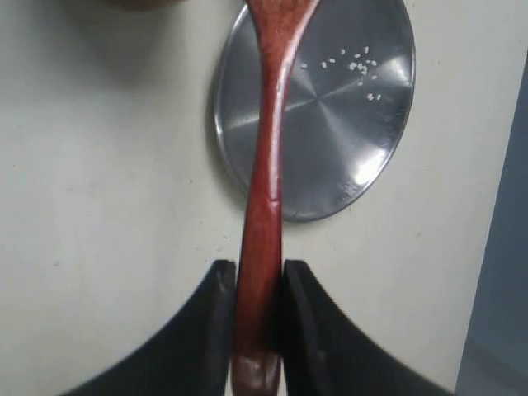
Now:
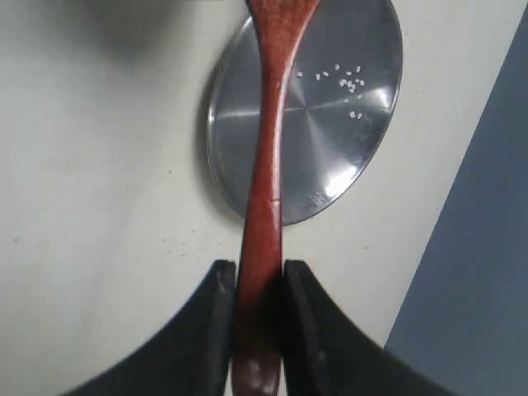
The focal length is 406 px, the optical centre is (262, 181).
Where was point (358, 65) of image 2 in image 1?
[366, 46]
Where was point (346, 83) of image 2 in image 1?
[356, 66]
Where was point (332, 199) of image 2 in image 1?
[364, 186]
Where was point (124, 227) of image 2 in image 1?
[156, 240]
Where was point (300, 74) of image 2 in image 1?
[305, 66]
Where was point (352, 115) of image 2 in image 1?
[370, 97]
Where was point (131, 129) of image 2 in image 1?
[145, 145]
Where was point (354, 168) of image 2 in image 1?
[383, 152]
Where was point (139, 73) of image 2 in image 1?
[141, 91]
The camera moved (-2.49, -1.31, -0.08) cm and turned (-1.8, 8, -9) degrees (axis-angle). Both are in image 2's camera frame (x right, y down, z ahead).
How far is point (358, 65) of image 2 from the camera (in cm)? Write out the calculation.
Match in image 1: (366, 46)
Lens distortion: small
Without the rotation = (366, 46) rotated by (1.8, -8, 9) degrees = (329, 49)
Shift in x = 329 − 358 = -29 px
Pixels from centre = 329 − 262 = 67 px
Depth = (focal length × move right − pixels from centre × move ahead) ÷ shift = (406 × (-2.49) − 67 × (-0.08)) ÷ (-29) = (-1010.94 − (-5.36)) ÷ (-29) = -1005.58 ÷ (-29) = 34.7 cm
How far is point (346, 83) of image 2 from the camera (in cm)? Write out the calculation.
Match in image 1: (356, 66)
Lens distortion: small
Without the rotation = (356, 66) rotated by (1.8, -8, 9) degrees = (316, 67)
Shift in x = 316 − 346 = -30 px
Pixels from centre = 316 − 262 = 54 px
Depth = (focal length × move right − pixels from centre × move ahead) ÷ shift = (406 × (-2.49) − 54 × (-0.08)) ÷ (-30) = (-1010.94 − (-4.32)) ÷ (-30) = -1006.62 ÷ (-30) = 33.6 cm
